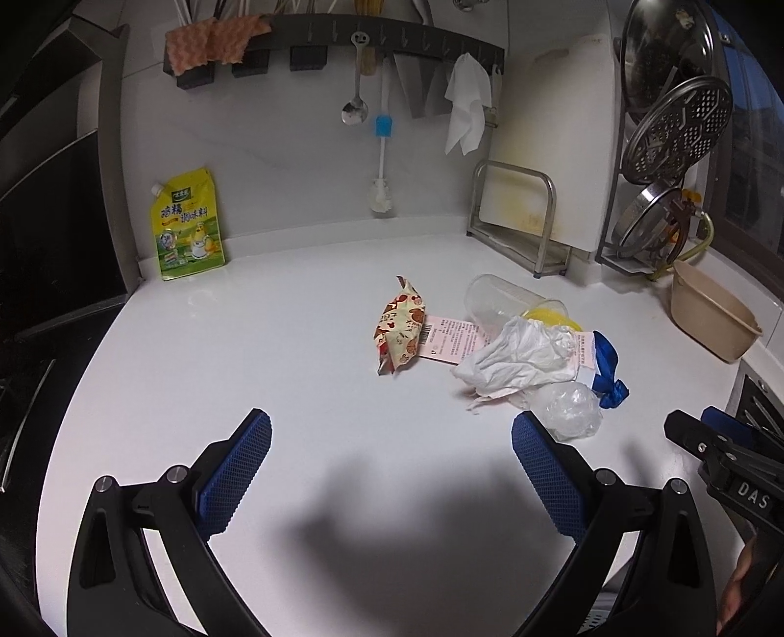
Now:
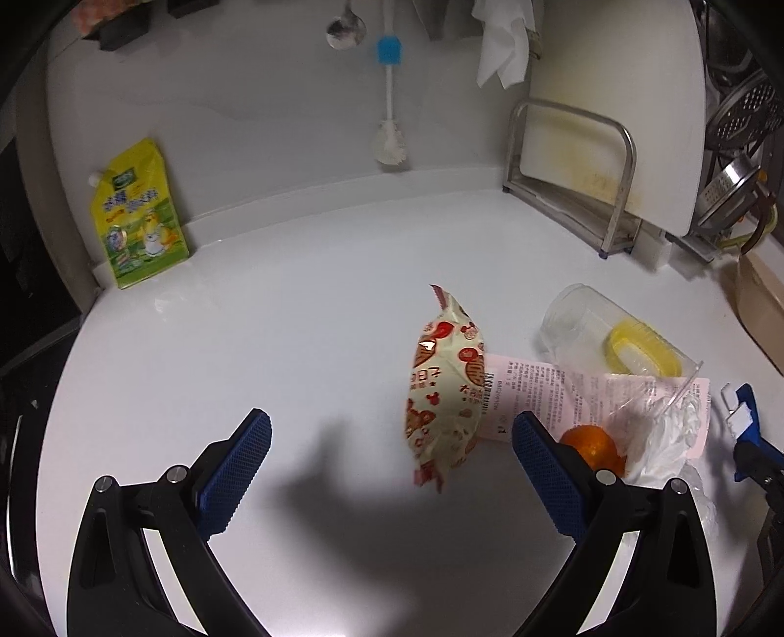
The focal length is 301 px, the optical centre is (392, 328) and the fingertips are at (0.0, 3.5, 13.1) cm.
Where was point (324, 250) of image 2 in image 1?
[329, 267]
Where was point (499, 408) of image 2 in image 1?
[432, 341]
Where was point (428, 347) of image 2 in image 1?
[392, 306]
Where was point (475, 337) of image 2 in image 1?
[421, 303]
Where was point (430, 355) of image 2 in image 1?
[392, 309]
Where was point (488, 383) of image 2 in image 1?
[427, 329]
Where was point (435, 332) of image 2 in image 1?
[397, 300]
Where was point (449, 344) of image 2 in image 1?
[404, 306]
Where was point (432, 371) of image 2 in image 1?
[393, 315]
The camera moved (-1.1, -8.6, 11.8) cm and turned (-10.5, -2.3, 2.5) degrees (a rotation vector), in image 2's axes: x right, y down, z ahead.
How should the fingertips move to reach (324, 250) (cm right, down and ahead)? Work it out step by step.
In image 1: (329, 267)
Lens distortion: small
Without the rotation = (329, 267) rotated by (10.5, 2.3, -2.5) degrees = (334, 210)
Parallax in y = 210 - 250 = -40 px
Pixels from centre = 210 - 328 = -118 px
Depth = (focal length * move down - pixels from centre * move ahead) / parallax = (301 * (-8.6) - (-118) * 11.8) / (-40) = (-2588.6 - (-1392.4)) / (-40) = -1196.2 / (-40) = 29.9 cm
Right of the camera: about -7.1 cm
Down from the camera: about -8.1 cm
From the fingertips = (right, down, depth) - fingertips = (-7.1, -8.1, 29.9) - (0.0, 3.5, 13.1) = (-7.1, -11.6, 16.8) cm
Would the fingertips close on that exact spot? no
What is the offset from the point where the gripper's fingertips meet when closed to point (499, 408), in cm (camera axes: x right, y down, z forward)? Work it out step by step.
In image 1: (432, 341)
Lens distortion: small
Without the rotation = (432, 341) rotated by (10.5, 2.3, -2.5) degrees = (444, 283)
Parallax in y = 283 - 408 = -125 px
Pixels from centre = 283 - 328 = -45 px
Depth = (focal length * move down - pixels from centre * move ahead) / parallax = (301 * (-8.6) - (-45) * 11.8) / (-125) = (-2588.6 - (-531)) / (-125) = -2057.6 / (-125) = 16.5 cm
Right of the camera: about 6.3 cm
Down from the camera: about 4.8 cm
From the fingertips = (right, down, depth) - fingertips = (6.3, 4.8, 16.5) - (0.0, 3.5, 13.1) = (6.3, 1.3, 3.4) cm
Would the fingertips close on that exact spot? no
